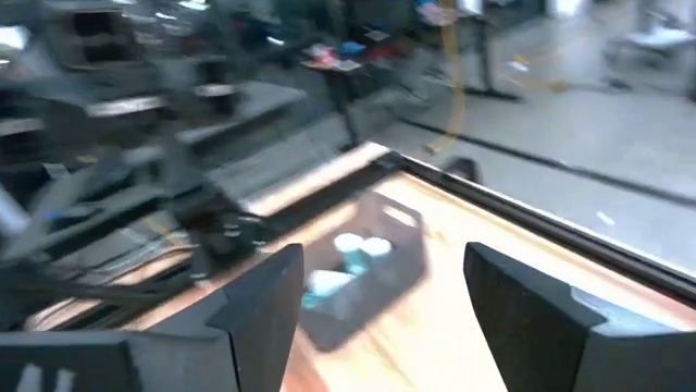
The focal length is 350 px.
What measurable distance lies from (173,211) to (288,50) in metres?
3.07

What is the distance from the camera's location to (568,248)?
42.0cm

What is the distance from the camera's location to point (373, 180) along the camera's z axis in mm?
682

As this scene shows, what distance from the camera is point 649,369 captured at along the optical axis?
4.6cm

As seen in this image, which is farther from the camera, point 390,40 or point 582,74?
point 582,74

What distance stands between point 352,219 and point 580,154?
2.01 meters

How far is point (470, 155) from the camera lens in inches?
93.71

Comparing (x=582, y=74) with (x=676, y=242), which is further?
(x=582, y=74)

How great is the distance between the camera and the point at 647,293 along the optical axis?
13.63 inches

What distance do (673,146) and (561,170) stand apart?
1.836 ft

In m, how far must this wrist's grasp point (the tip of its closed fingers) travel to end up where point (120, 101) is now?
0.24

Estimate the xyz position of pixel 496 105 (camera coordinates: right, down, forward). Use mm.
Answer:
(1177, -761, 2952)

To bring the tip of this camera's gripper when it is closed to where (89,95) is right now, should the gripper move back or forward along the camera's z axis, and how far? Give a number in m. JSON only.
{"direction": "forward", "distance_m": 0.133}

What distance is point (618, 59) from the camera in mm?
3006

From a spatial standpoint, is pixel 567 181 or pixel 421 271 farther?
pixel 567 181

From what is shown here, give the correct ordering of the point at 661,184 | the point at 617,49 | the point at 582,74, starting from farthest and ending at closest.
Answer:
the point at 617,49 > the point at 582,74 > the point at 661,184

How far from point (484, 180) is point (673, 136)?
102.8cm

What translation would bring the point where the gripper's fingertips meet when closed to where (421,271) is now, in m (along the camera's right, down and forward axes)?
(0.070, 0.075, 0.326)

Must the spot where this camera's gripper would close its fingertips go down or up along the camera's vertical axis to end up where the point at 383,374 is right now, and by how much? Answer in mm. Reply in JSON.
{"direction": "down", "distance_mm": 163}

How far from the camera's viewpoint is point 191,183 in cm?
53.6

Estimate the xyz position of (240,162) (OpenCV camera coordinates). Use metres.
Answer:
(-1.121, -0.319, 3.412)

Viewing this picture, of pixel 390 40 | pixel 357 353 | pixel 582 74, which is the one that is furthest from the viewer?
pixel 582 74

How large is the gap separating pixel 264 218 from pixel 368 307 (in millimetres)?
334

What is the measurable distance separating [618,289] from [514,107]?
9.058 ft

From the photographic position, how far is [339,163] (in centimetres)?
80.3

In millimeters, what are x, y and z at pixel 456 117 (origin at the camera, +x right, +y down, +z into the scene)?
(843, -664, 2974)

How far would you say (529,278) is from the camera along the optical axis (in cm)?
7.8
